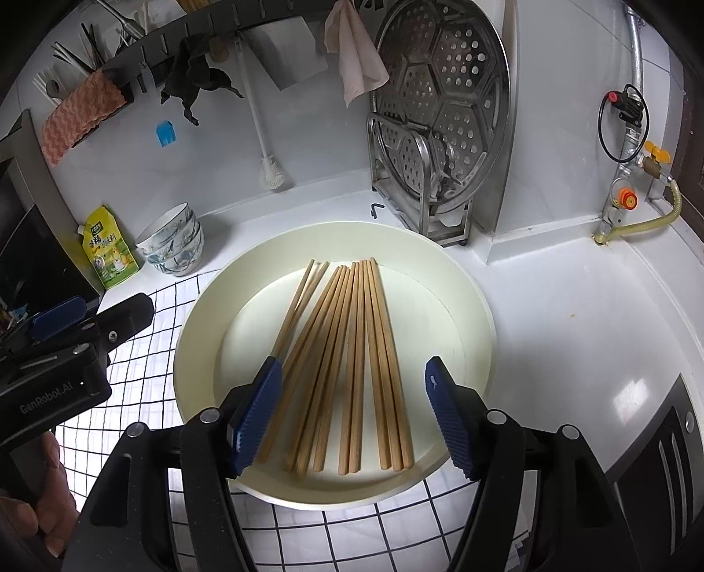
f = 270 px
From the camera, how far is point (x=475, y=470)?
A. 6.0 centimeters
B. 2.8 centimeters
A
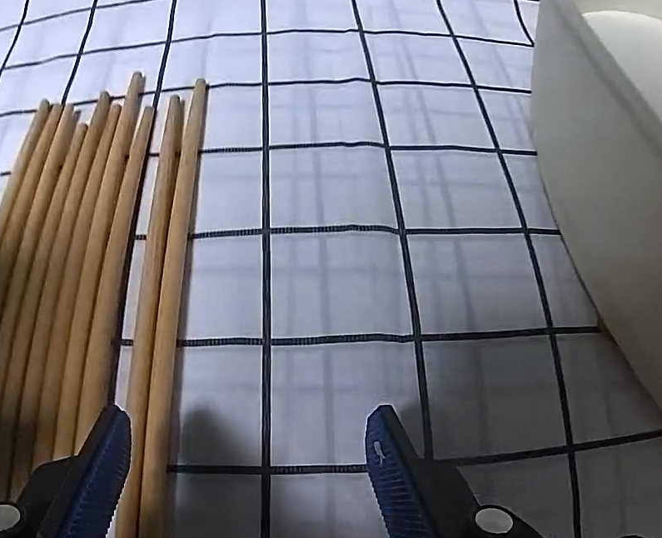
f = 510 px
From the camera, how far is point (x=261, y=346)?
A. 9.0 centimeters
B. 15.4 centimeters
B
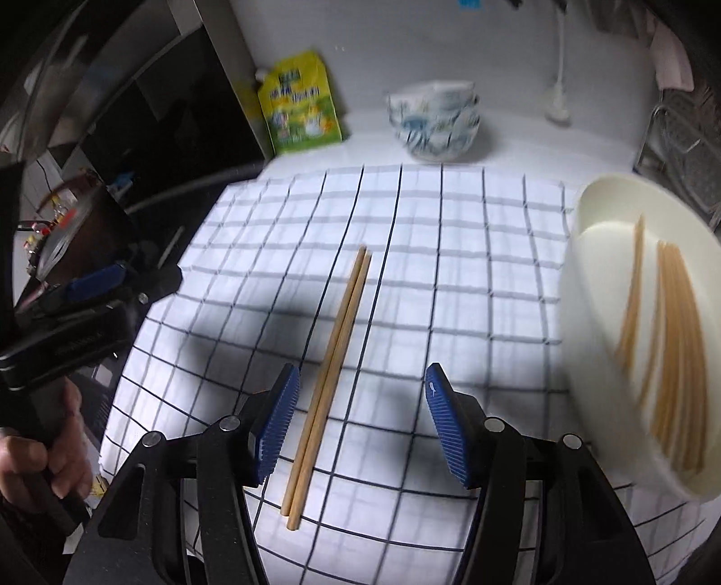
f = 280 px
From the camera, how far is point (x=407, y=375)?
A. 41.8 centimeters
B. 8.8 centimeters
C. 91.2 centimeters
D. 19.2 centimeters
D
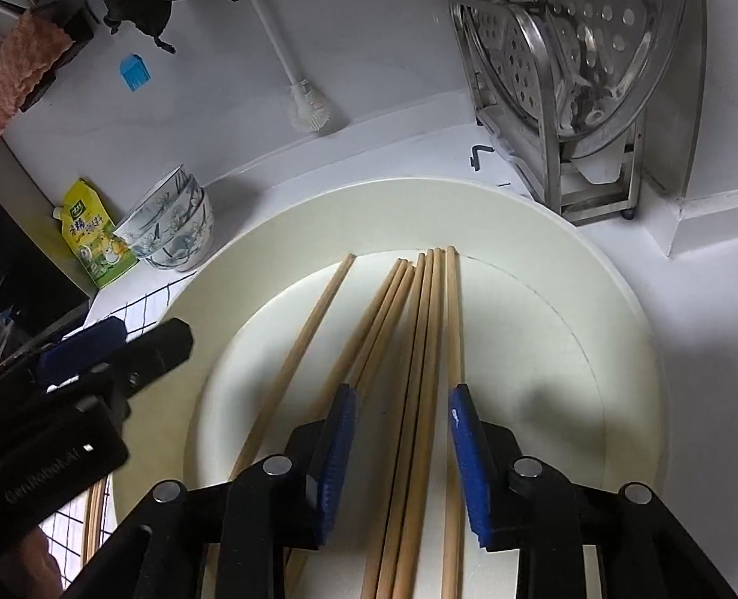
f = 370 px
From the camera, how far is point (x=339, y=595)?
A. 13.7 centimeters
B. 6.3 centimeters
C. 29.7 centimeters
A
